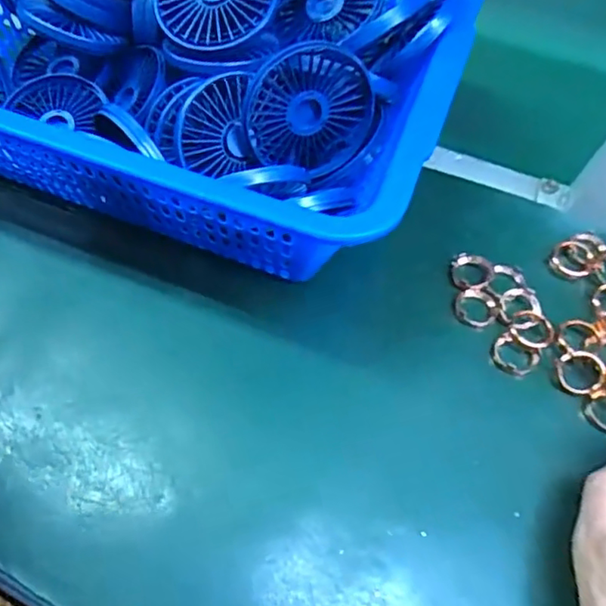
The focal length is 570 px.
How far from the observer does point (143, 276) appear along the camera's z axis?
0.406 metres

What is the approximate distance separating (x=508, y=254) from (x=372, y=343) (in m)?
0.132

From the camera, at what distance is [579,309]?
0.449m

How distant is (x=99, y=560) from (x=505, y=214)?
38.3cm

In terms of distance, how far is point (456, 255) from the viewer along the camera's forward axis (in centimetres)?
44.6

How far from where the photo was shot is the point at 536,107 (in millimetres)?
597

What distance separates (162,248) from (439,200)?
8.55 inches

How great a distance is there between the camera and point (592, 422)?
399 millimetres

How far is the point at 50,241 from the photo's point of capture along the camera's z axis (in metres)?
0.404

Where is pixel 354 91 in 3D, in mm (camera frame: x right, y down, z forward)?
(29, -143, 397)

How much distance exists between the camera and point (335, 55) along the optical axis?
38.6 centimetres

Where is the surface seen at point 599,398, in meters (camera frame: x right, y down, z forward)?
(0.181, 0.061, 0.401)

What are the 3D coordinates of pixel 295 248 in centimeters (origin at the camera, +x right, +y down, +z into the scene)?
(-1.0, -3.4, 36.7)

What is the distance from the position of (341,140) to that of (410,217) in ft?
0.257

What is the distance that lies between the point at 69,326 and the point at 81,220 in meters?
0.089

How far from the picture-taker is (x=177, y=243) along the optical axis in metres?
0.422

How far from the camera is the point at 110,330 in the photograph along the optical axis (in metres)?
0.385
